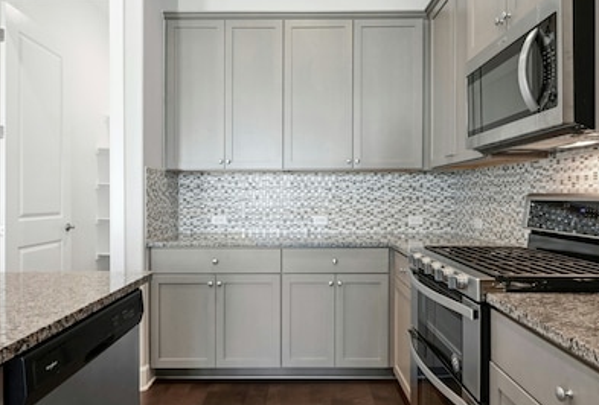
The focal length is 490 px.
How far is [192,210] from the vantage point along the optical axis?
3604mm

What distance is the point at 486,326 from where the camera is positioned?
56.8 inches

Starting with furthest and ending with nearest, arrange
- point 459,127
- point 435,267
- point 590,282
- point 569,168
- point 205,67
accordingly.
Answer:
point 205,67, point 459,127, point 569,168, point 435,267, point 590,282

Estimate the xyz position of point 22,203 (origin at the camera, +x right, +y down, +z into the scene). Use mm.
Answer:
(-1724, 4, 2979)

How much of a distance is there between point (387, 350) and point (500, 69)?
1.91 m

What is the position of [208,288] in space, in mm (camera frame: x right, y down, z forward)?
(-575, 536, 3056)

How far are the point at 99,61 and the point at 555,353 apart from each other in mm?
4538

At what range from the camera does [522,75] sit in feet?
5.06

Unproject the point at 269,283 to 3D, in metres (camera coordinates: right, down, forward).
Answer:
(-0.20, 0.51, 3.09)

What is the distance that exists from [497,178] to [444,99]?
22.4 inches

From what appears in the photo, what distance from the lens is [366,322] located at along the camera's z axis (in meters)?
3.11

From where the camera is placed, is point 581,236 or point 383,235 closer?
point 581,236

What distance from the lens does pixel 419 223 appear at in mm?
3646

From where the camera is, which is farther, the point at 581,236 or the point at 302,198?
the point at 302,198

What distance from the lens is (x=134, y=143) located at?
9.26 ft

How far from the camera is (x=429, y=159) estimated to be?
11.0 ft

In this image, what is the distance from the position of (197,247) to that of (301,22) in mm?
1672

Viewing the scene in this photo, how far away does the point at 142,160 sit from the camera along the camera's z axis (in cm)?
283

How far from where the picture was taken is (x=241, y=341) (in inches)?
121

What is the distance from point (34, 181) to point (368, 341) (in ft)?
7.74

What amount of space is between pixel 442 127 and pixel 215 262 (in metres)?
1.63

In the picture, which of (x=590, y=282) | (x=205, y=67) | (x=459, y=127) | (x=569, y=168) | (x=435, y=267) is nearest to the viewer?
(x=590, y=282)

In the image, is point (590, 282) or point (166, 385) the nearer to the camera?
point (590, 282)
